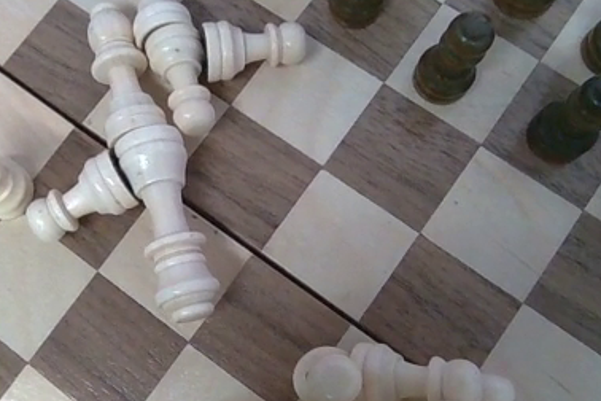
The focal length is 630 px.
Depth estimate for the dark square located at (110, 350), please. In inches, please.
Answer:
6.3
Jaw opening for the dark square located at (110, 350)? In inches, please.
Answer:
1.2
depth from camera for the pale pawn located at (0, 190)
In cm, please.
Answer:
15.8
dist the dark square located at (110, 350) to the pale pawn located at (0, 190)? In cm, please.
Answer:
5.0
